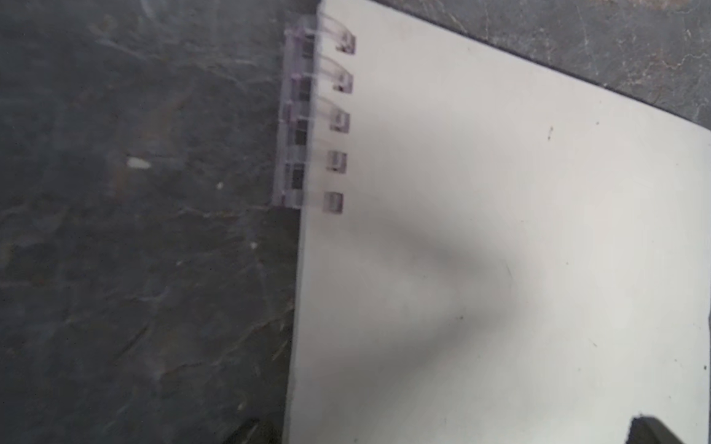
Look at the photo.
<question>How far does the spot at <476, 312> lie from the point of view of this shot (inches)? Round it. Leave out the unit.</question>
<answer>5</answer>
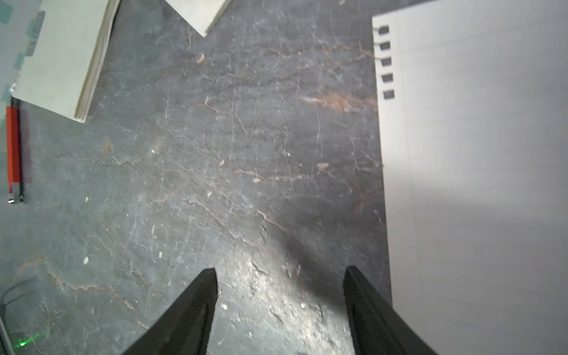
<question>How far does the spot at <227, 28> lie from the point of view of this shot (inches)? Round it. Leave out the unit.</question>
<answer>7</answer>
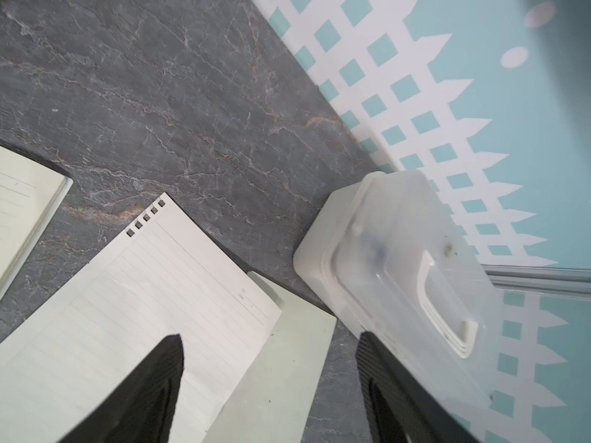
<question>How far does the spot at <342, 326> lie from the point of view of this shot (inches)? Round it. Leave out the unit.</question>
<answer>15</answer>
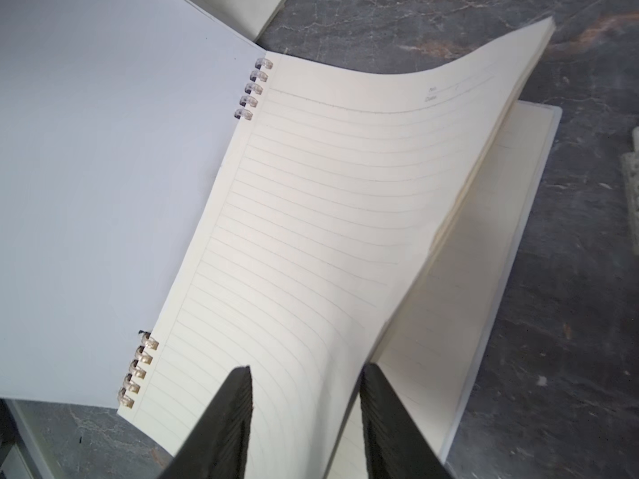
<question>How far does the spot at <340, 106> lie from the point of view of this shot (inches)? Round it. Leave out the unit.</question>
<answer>8</answer>
